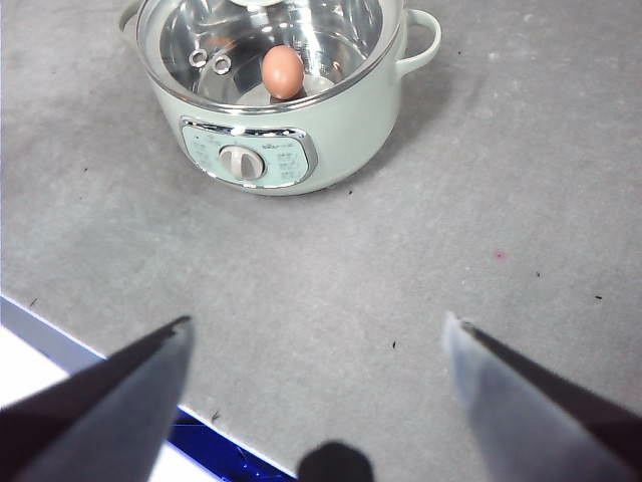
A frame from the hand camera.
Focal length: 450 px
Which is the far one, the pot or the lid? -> lid
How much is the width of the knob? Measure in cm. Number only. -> 3.7
